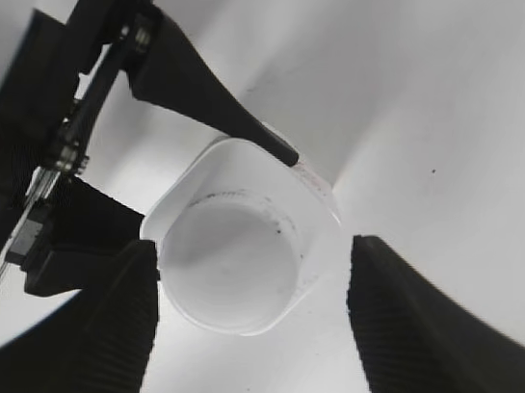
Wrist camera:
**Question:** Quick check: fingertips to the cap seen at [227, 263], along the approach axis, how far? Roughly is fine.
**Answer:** 1 centimetre

